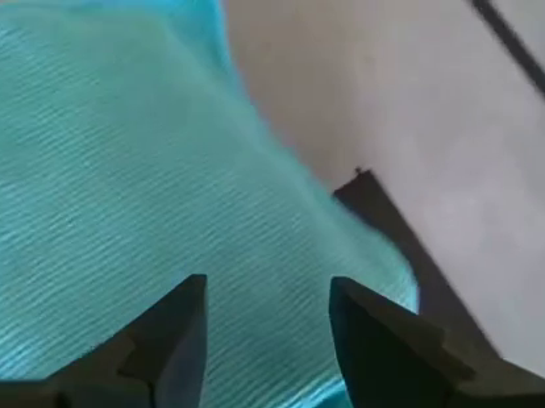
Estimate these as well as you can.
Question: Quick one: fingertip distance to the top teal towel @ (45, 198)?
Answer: I'd put it at 7.7 centimetres.

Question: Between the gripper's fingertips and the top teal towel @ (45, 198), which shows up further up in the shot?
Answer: In the shot, the top teal towel @ (45, 198) appears further up.

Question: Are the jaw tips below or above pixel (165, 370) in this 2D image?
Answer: The jaw tips appear above pixel (165, 370) in the 2D image.

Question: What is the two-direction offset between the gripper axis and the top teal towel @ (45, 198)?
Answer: Move the gripper 6.8 centimetres left and 2.1 centimetres up.

